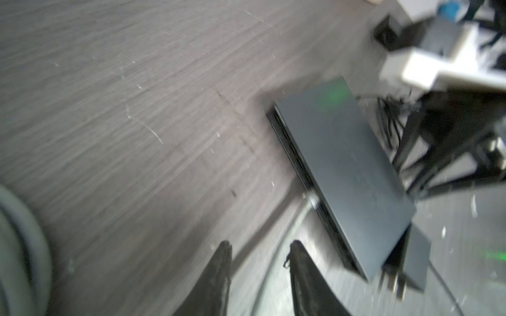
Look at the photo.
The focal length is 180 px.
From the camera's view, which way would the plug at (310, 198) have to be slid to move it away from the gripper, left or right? Right
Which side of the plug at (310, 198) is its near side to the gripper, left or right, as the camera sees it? Left
